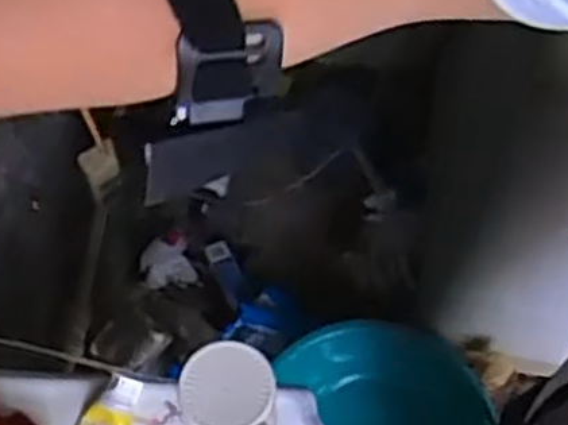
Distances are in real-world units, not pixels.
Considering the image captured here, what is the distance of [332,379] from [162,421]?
0.662m

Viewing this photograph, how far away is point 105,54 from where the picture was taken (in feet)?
0.972

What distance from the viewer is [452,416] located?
153.5 centimetres

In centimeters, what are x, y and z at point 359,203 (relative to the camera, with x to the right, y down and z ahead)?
(13.1, -1.7, 163.9)

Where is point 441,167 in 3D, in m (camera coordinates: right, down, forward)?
(0.274, -0.078, 1.638)

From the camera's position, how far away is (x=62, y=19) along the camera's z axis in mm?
281

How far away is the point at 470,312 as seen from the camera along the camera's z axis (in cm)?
167.2

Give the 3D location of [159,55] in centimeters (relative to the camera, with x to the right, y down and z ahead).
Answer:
(-4.0, -5.0, 30.2)

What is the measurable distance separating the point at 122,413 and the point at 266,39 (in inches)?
21.27

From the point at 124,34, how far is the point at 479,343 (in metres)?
1.214

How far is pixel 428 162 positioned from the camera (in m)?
1.631

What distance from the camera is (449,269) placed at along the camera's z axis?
1672mm

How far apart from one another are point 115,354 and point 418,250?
65.2 cm

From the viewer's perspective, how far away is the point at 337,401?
4.834 feet

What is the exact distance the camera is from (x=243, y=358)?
62.8 centimetres

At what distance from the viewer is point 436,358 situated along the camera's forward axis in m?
1.487
